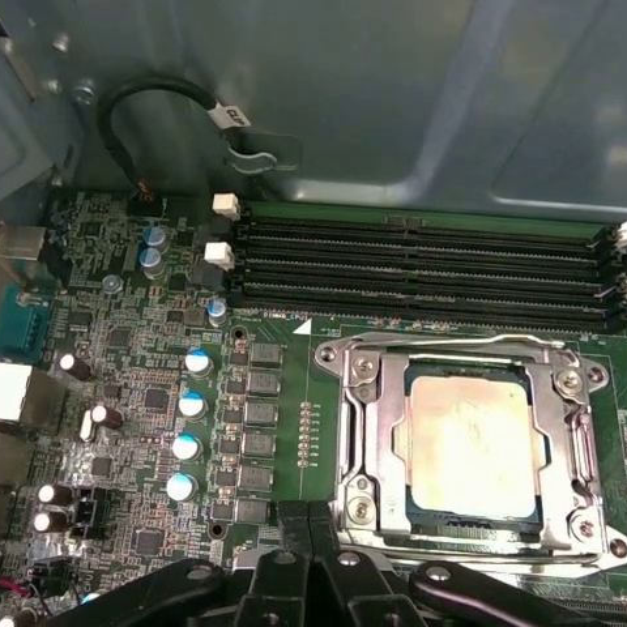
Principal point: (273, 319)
Find the cpu in the camera frame (x right, y down, z forward) and report its coordinates in centimeters.
=> (6.4, 4.0, 16.5)
